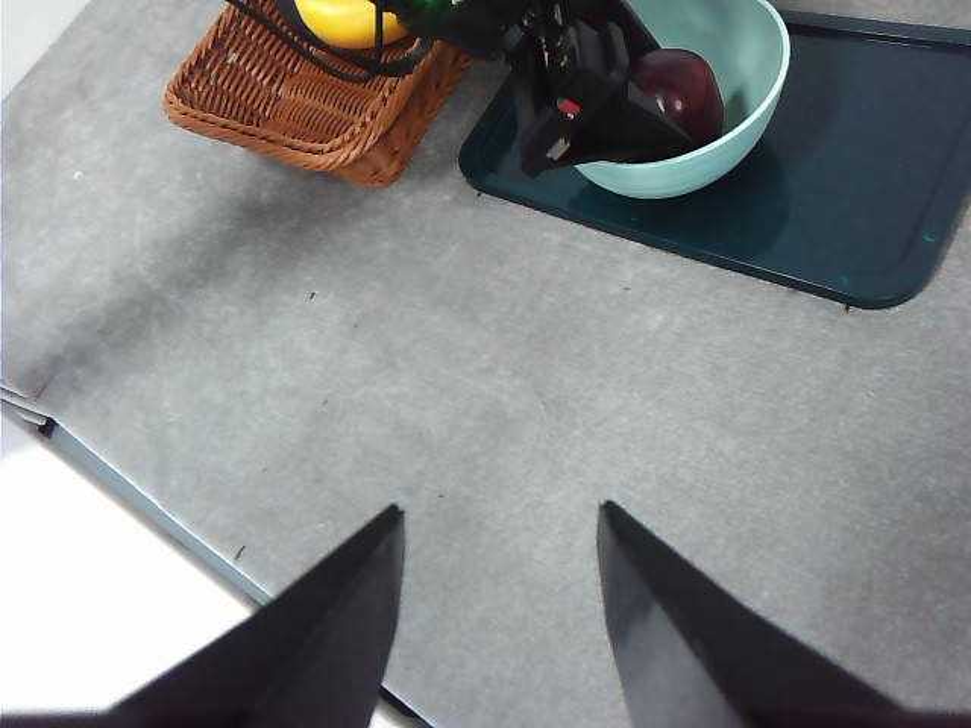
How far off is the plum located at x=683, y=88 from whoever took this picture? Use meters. I'd estimate 0.322 meters.
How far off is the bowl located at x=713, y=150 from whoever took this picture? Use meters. I'd estimate 0.307 meters.
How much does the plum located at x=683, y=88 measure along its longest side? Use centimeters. It's 4.9 centimeters long.
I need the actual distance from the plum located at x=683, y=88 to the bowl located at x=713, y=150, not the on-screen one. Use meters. roughly 0.038 meters
